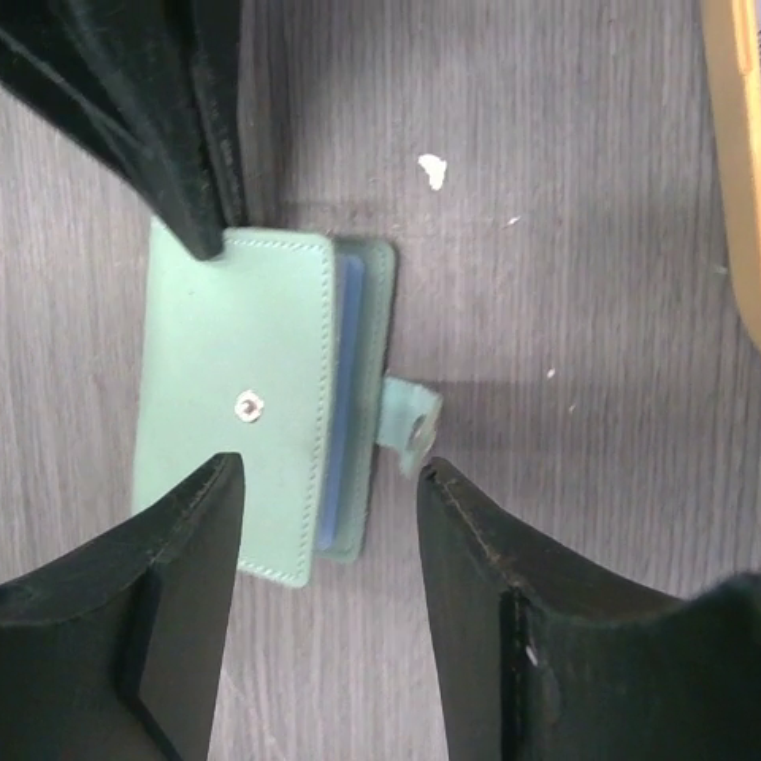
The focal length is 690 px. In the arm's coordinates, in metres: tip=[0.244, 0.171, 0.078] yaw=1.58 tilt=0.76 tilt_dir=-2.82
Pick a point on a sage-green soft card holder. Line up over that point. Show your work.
Sage-green soft card holder: pixel (241, 308)
Where the gripper would land: (389, 414)
Gap right in the image ≈ -0.040 m
Gap up in the image ≈ 0.033 m
Image right, in the arm's axes = (cos(yaw), sin(yaw)) = (cos(1.58), sin(1.58)) = (-0.009, 1.000)
Image up, in the arm's axes = (-sin(yaw), cos(yaw)) = (-1.000, -0.009)
Move = gap right · image right + gap up · image up = -0.040 · (-0.009, 1.000) + 0.033 · (-1.000, -0.009) = (-0.033, -0.040) m
New position = tip + move = (0.244, 0.171) + (-0.033, -0.040) = (0.211, 0.131) m
Distance to move = √((-0.033)² + (-0.040)²) = 0.052 m
Already lined up (within 0.02 m)? 0.052 ≥ 0.02, so no
